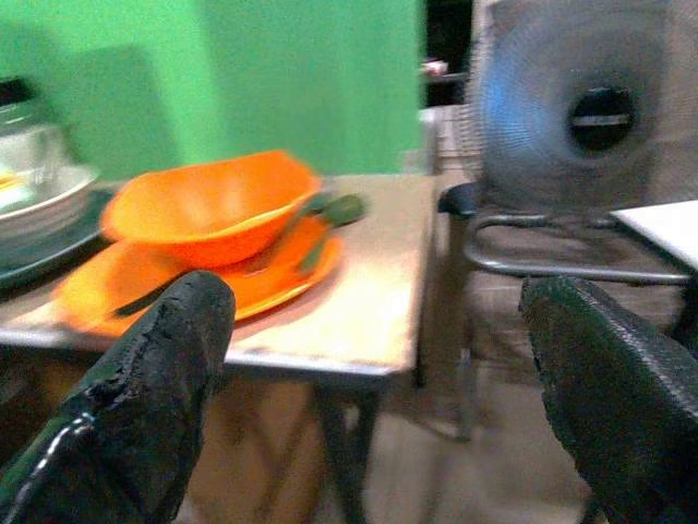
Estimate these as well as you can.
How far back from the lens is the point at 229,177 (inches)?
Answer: 18.6 inches.
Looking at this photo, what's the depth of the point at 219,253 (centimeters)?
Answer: 35.0 centimeters.
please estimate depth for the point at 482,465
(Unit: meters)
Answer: 0.868 meters.
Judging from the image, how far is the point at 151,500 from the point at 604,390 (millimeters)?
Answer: 72 millimeters.
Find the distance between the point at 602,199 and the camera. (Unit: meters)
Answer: 0.768 meters.
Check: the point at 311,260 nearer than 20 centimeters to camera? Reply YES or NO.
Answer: NO.
